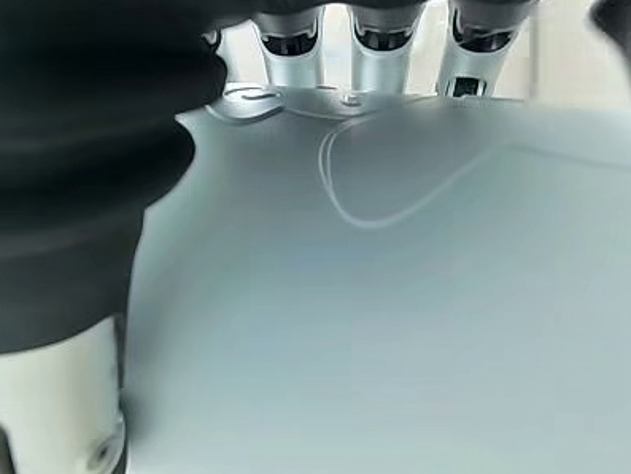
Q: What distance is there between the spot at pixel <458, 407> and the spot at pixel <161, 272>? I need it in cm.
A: about 6.7 cm
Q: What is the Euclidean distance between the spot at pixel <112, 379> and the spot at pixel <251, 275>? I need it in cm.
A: about 3.2 cm
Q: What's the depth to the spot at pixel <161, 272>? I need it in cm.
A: about 10.7 cm
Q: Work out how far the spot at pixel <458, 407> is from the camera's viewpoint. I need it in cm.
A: about 10.0 cm
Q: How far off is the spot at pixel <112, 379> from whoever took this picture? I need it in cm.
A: about 9.3 cm
